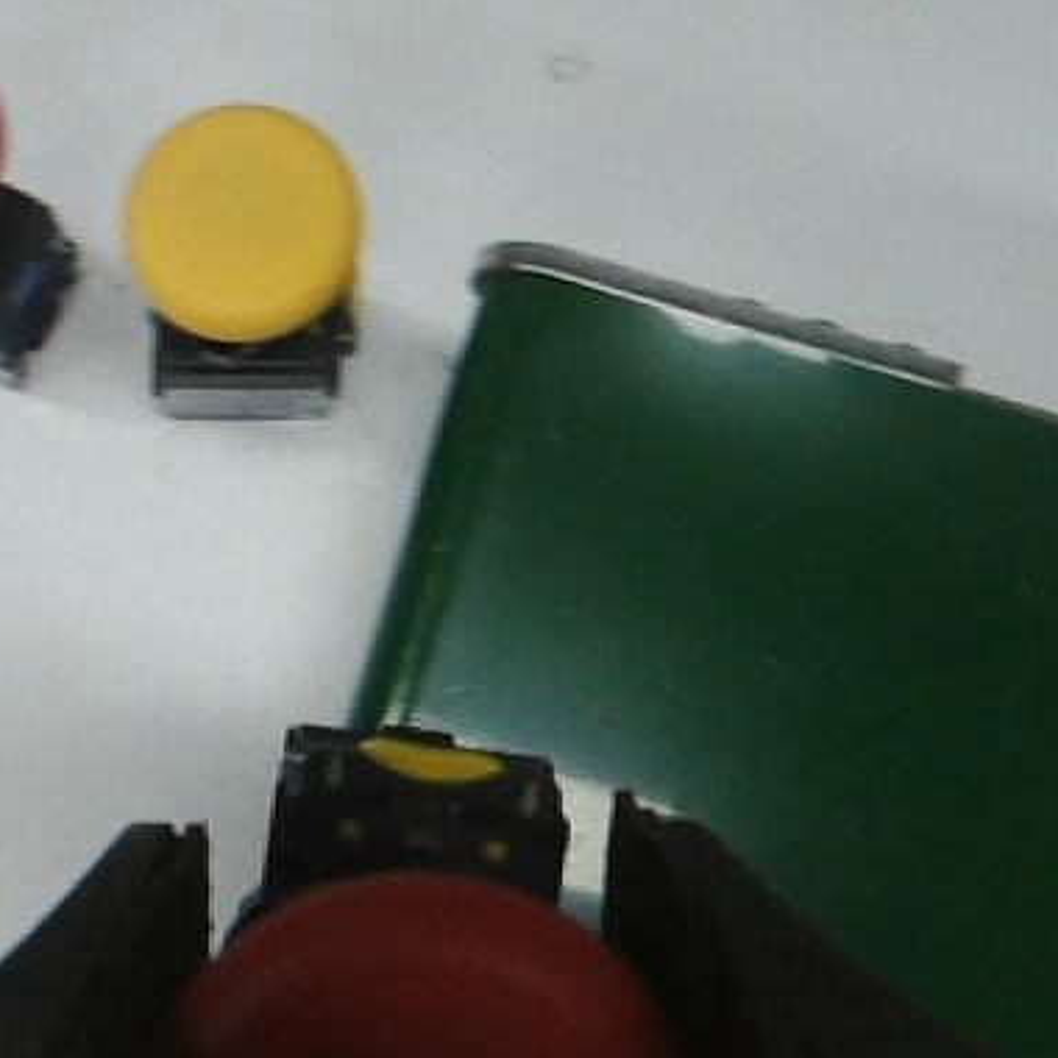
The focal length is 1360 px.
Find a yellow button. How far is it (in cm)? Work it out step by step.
Location: (246, 201)
Edges: (126, 224), (360, 224)
Span in the image = 360 - 126 = 234 px
Physical span ~ 3.7 cm
Depth = focal length * physical span / span in the image = 1360 * 3.7 / 234 = 21.5 cm
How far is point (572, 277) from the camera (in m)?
0.224
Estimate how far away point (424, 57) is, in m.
0.303
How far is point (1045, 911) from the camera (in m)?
0.219
